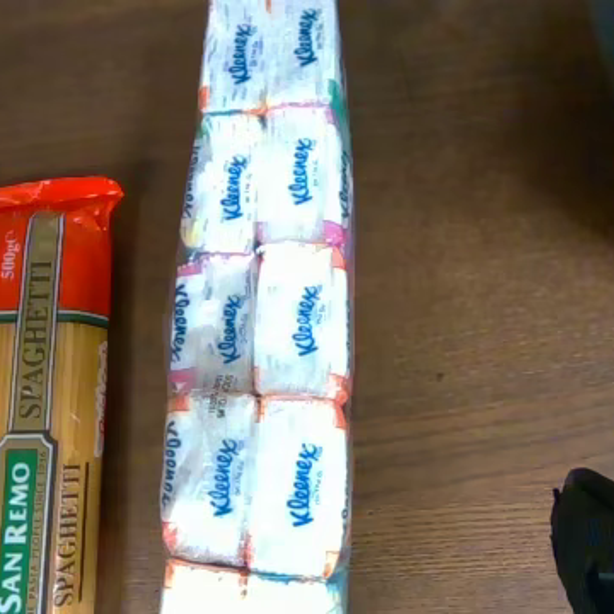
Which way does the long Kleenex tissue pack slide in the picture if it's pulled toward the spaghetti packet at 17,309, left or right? Left
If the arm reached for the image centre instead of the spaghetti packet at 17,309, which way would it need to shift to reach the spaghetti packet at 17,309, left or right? Left
